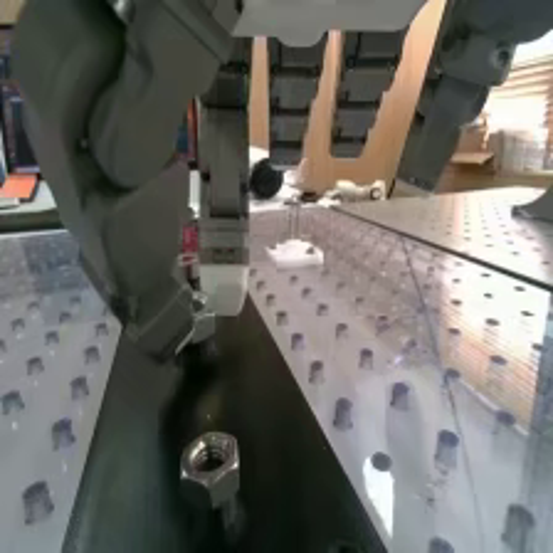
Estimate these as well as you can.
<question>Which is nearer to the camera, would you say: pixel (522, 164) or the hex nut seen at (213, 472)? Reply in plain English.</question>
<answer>That would be the hex nut seen at (213, 472).</answer>
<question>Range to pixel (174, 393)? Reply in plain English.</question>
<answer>Estimated at 11.9 cm.</answer>
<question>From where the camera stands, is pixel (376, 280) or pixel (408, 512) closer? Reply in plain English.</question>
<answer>Pixel (408, 512).</answer>
